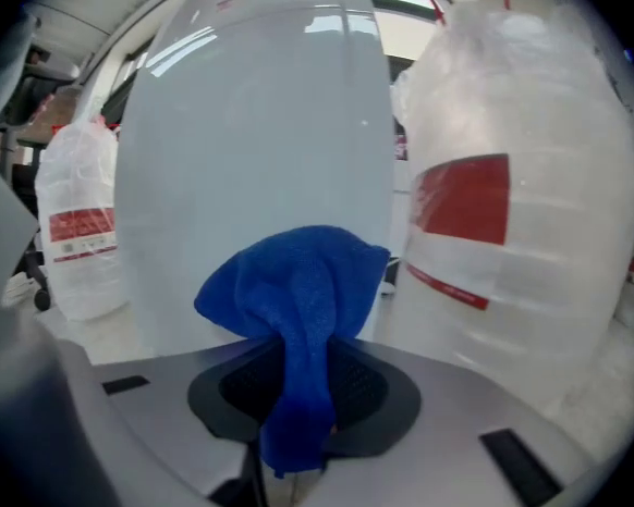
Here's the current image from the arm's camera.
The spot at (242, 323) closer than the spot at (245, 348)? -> No
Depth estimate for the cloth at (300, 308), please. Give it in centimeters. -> 10.0
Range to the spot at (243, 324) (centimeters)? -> 10.7
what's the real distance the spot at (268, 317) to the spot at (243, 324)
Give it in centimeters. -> 2.6
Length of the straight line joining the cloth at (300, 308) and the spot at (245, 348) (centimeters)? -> 4.0
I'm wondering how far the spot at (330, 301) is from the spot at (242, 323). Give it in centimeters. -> 6.6
